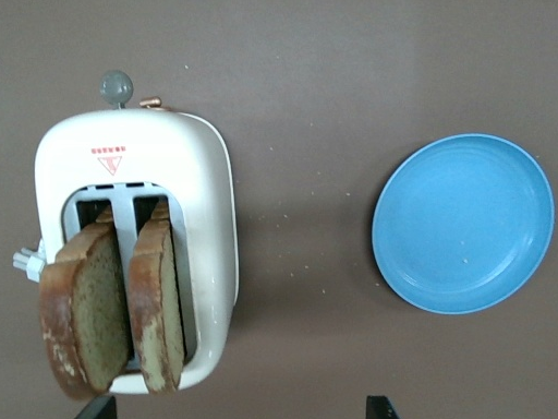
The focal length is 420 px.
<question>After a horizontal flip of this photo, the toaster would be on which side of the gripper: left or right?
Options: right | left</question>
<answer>right</answer>
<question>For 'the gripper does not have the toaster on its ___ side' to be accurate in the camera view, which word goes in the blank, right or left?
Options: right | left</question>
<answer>right</answer>
